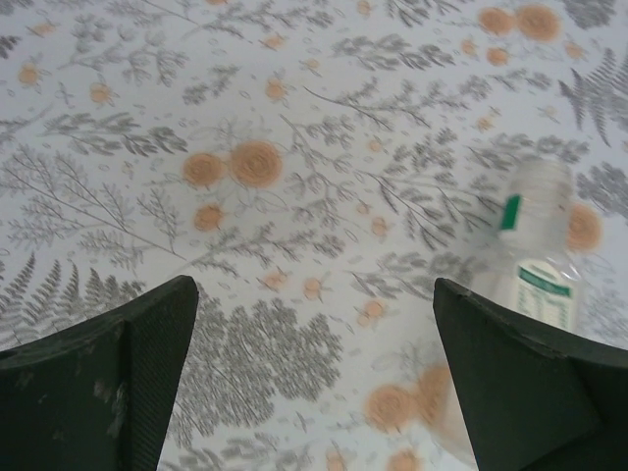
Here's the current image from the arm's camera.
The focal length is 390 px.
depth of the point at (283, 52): 325 mm
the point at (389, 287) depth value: 285 mm
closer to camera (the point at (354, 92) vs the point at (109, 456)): the point at (109, 456)
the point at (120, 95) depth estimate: 305 mm
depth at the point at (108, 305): 268 mm
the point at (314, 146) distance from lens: 307 mm
